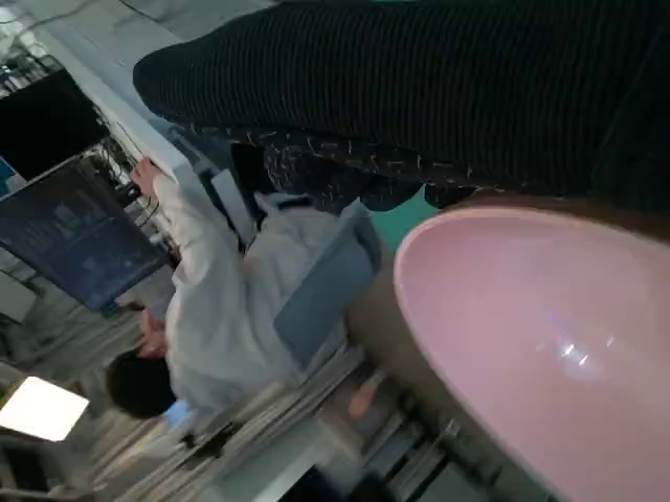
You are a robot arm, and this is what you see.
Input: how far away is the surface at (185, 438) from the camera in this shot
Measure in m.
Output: Around 3.06 m
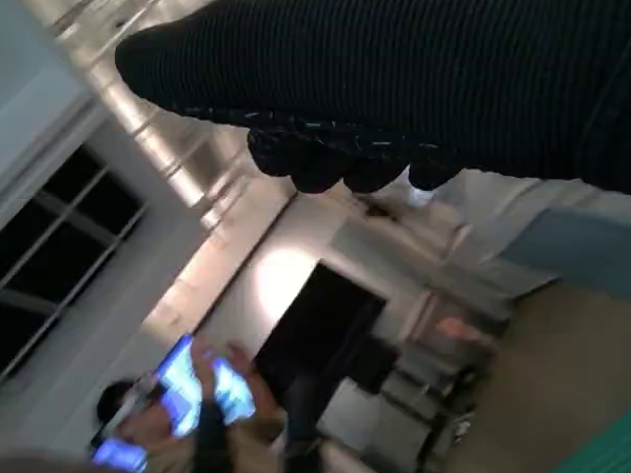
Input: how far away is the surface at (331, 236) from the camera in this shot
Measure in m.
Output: Around 3.94 m
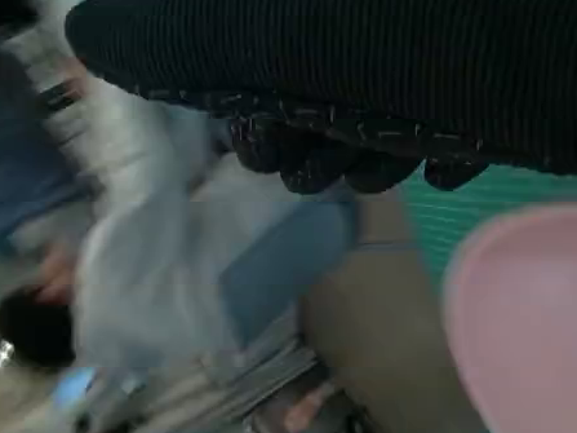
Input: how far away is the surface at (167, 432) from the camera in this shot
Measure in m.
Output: Around 3.34 m
